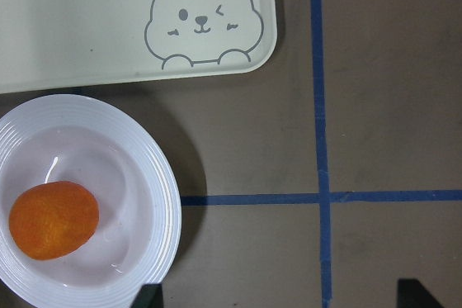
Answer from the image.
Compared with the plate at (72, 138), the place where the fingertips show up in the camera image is lower.
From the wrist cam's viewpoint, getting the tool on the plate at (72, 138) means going up.
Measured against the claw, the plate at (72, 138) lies left.
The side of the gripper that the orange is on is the left.
